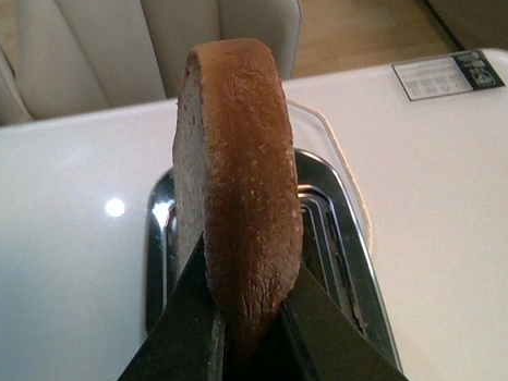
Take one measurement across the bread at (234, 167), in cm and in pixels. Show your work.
Physical size ≈ 6.2 cm
Edge pixels: (224, 40), (250, 358)
Size in the image = √((250 − 224)² + (358 − 40)²) = 319 px
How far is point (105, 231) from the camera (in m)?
0.541
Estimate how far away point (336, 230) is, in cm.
30.2
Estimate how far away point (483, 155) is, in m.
0.544
